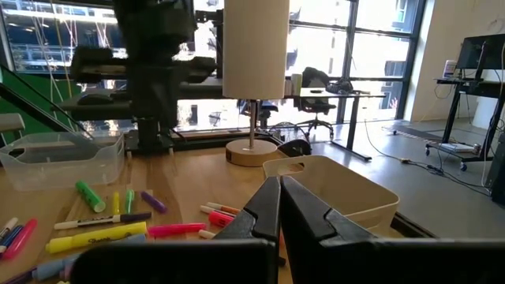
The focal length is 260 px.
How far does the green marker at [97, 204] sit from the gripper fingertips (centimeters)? 43.7 cm
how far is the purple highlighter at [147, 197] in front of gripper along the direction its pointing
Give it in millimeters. 308 mm
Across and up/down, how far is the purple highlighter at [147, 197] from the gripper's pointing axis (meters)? left by 0.214 m, down by 0.204 m
